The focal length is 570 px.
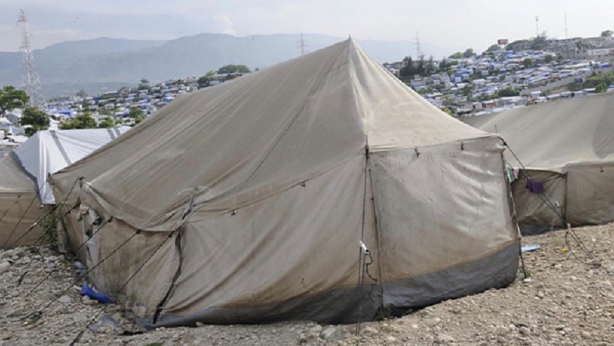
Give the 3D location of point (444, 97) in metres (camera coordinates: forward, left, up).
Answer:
(70.44, -17.15, 9.41)

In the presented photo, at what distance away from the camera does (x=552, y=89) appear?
63312 mm

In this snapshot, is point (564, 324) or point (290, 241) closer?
point (564, 324)

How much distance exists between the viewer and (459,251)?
19.1 feet

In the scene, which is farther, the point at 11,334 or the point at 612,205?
the point at 612,205

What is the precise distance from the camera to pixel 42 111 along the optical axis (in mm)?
49062

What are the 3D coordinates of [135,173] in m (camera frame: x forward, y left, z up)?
(8.07, 2.45, -0.01)

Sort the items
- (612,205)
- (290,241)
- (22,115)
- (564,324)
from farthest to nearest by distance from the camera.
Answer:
(22,115)
(612,205)
(290,241)
(564,324)

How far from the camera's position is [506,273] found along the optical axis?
6.16m

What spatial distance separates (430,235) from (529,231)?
16.6 ft

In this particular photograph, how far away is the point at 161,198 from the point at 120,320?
1516 millimetres

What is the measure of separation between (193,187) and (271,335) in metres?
2.26

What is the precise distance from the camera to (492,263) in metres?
6.06

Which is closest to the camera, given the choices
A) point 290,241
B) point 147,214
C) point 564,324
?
point 564,324

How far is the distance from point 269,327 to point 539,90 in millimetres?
67800

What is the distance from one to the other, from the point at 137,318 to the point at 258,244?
5.91ft

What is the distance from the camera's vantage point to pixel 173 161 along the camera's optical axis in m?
7.74

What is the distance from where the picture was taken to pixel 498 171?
6363 millimetres

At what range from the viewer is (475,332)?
4707 mm

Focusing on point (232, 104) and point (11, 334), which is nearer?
point (11, 334)

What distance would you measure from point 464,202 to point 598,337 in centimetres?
193

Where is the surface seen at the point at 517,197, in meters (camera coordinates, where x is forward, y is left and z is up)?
(10.25, -3.82, -0.45)

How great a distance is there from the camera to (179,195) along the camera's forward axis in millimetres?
6727
